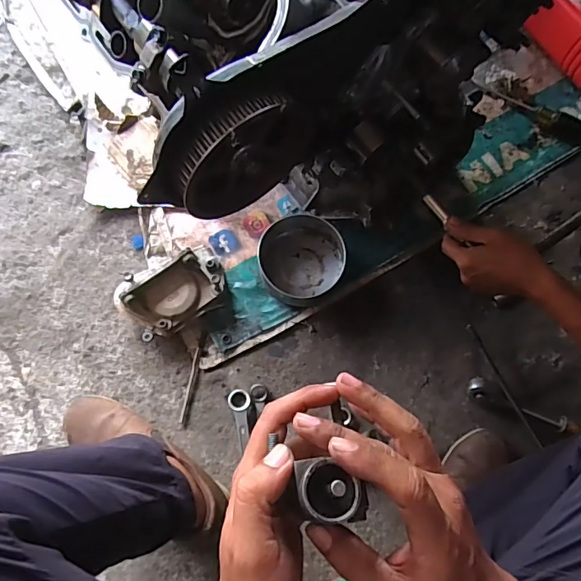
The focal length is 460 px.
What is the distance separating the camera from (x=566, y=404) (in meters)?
0.75

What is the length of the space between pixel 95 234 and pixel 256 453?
2.131 ft

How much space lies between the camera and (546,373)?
750 millimetres

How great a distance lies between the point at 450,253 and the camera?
0.56 m

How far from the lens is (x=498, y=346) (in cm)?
77.1

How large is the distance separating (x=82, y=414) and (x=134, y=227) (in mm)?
325

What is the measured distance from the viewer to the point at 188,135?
321 millimetres

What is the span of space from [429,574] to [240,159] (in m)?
0.31

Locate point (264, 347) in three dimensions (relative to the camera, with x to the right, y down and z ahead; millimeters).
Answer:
(-43, 95, 762)

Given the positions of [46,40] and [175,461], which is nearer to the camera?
[175,461]

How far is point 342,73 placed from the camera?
440 mm

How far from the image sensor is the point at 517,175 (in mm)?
828

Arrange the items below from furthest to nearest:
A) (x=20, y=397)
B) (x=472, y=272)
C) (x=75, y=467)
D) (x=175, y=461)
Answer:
(x=20, y=397)
(x=175, y=461)
(x=472, y=272)
(x=75, y=467)

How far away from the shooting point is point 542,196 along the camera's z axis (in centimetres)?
81.9

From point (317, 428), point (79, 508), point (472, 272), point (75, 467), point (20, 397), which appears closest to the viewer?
point (317, 428)

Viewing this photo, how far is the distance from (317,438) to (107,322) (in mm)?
594

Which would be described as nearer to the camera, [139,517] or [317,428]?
[317,428]

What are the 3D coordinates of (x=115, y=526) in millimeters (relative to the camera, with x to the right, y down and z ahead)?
(-165, 222, 432)

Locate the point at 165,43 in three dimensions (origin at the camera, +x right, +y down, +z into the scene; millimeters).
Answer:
(-100, -197, 366)

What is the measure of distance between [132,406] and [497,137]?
2.626 feet

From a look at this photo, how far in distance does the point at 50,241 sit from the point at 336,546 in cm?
73.1

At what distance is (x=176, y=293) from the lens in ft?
2.40

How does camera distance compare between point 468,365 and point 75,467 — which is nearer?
point 75,467
